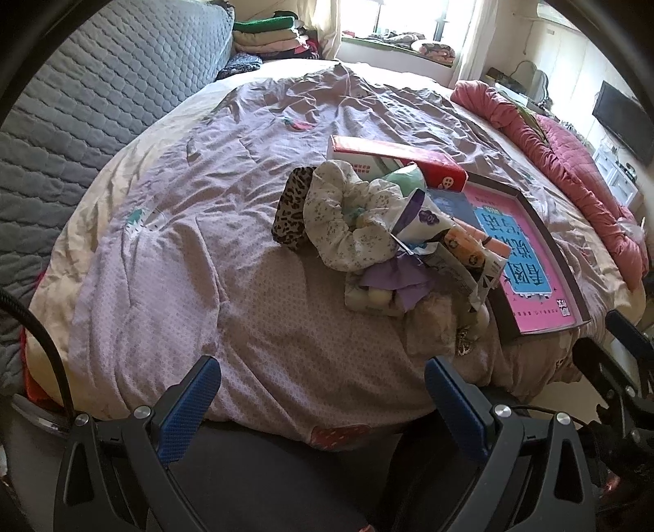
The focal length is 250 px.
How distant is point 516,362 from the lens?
23.0 cm

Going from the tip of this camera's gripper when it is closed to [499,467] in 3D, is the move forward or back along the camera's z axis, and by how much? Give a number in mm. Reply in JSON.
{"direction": "back", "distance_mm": 92}

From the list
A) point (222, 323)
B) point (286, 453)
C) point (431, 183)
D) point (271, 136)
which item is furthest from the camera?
point (271, 136)

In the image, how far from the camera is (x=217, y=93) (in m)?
0.611

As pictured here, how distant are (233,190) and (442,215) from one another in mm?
267

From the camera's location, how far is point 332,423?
18.9cm

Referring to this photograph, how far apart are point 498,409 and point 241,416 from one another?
0.181 meters

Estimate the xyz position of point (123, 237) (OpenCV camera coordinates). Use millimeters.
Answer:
(-252, -60, 235)

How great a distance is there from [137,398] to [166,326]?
7.4 cm

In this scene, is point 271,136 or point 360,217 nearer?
point 360,217

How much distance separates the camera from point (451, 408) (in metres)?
0.080

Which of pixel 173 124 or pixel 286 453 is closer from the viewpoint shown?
pixel 286 453

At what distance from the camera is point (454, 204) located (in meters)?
0.258

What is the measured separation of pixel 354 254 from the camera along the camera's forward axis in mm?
204

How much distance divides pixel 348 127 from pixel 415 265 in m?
0.435

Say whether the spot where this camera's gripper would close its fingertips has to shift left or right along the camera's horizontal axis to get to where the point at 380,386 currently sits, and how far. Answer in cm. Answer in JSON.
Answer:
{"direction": "right", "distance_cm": 4.8}

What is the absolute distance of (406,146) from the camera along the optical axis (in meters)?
0.287

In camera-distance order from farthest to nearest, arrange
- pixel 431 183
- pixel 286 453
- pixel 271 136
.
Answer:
pixel 271 136
pixel 431 183
pixel 286 453

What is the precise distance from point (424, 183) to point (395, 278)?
121 mm

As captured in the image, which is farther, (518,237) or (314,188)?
(518,237)

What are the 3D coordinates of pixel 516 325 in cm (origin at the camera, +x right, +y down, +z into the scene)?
(19.9, 4.0, 20.2)

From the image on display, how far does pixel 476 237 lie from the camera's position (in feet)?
0.667

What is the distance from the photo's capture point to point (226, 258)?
24.5 cm

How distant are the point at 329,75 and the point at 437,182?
601mm

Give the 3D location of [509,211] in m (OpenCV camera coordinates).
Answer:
(0.356, -0.143, 0.371)

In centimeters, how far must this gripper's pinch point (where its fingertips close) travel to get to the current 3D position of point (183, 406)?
7.8

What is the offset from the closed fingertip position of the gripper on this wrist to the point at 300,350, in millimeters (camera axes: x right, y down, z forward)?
(-19, 18, 72)
